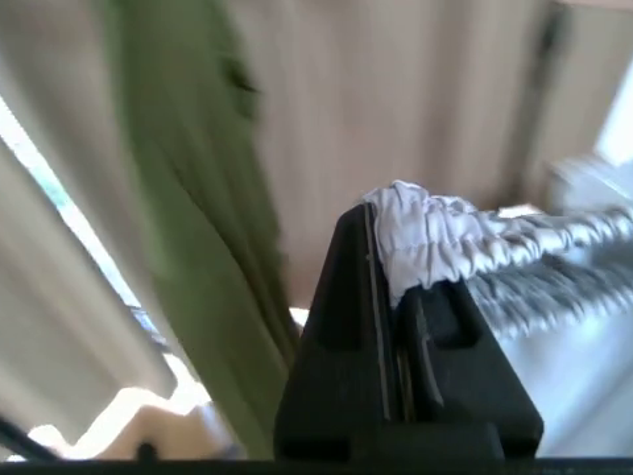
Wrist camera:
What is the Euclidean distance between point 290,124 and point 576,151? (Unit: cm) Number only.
82.0
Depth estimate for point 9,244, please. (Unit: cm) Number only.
61.4
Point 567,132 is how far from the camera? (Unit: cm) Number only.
99.7
